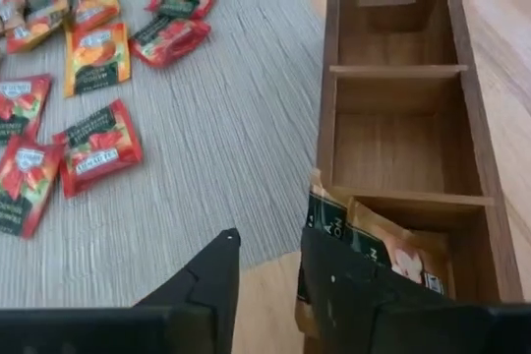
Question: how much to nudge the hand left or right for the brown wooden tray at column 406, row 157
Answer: 9.4 cm right, roughly.

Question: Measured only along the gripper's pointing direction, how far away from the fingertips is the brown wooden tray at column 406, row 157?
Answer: Something like 9.3 cm.

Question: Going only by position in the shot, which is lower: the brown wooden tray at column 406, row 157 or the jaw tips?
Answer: The jaw tips are lower in the shot.

